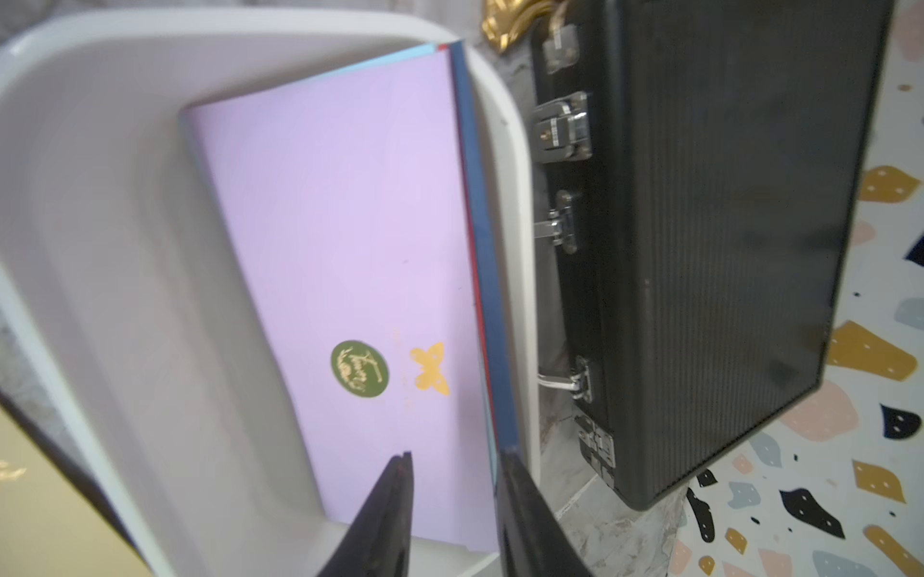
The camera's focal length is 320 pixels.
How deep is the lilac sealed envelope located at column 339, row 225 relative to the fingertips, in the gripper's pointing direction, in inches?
It's 2.4 in.

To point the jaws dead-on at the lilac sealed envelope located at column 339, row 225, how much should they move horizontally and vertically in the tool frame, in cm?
It's 4.6 cm left and 5.1 cm up in the gripper's frame.

